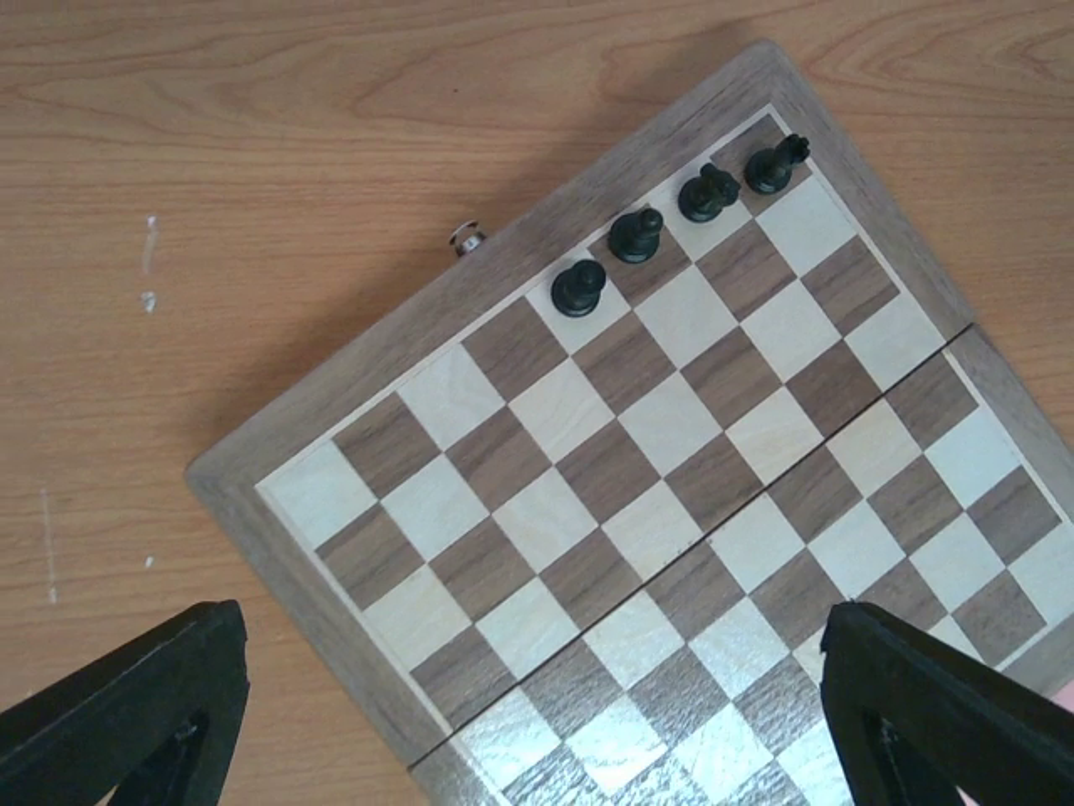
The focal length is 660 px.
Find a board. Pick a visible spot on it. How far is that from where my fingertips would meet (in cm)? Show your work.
Where the fingertips would meet: at (535, 643), depth ≈ 9.5 cm
Board: at (521, 512), depth ≈ 25.3 cm
Ahead = object depth - fingertip depth = 25.3 - 9.5 = 15.8 cm
Right of the fingertips ≈ -0.4 cm
Down from the fingertips ≈ 0.6 cm
Distance = sqrt(ahead^2 + right^2 + down^2) = sqrt(15.8^2 + (-0.4)^2 + 0.6^2) = 15.8 cm
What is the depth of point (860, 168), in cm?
26.2
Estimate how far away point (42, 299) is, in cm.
26.6
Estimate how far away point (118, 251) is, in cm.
26.8
